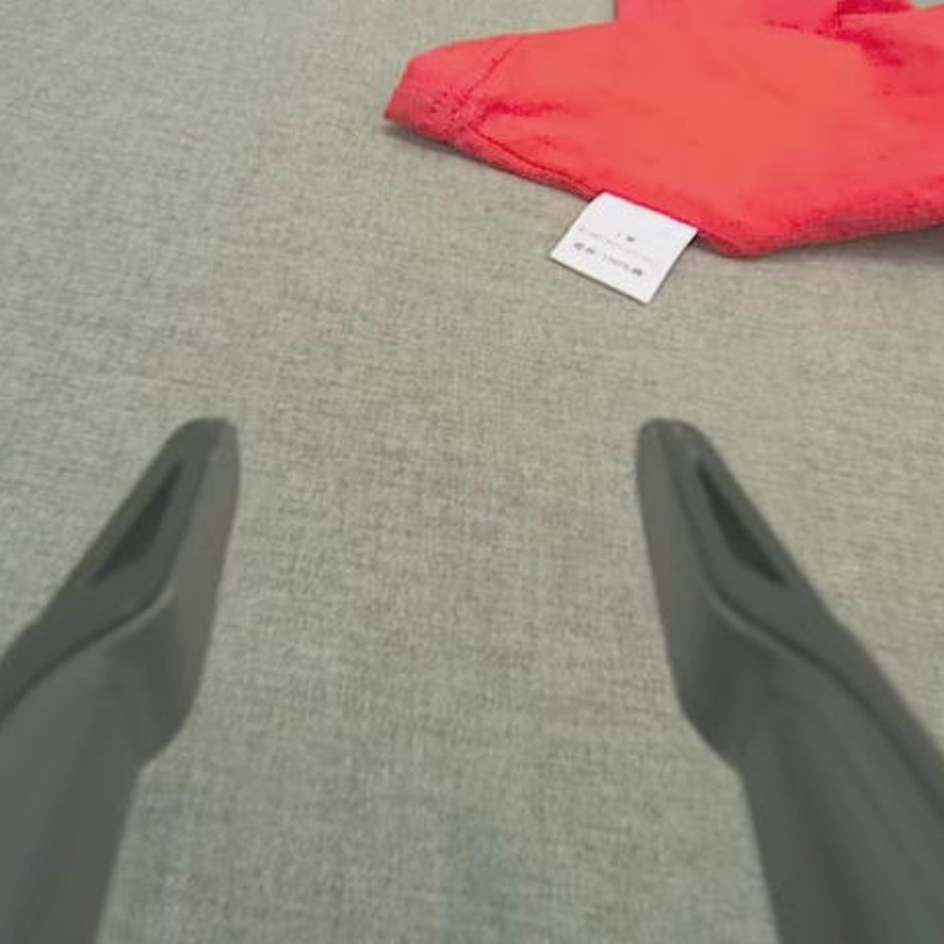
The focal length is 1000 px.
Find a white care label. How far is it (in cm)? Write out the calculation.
Location: (621, 246)
Opposite edges: (575, 220), (671, 266)
Apparent span = √((671 - 575)² + (266 - 220)²) = 106 px
Physical span ≈ 2.6 cm
Depth = focal length · physical span / apparent span = 1000 · 2.6 / 106 = 24.5 cm
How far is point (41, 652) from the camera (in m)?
0.076
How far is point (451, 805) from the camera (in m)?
0.149
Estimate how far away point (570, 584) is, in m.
0.177
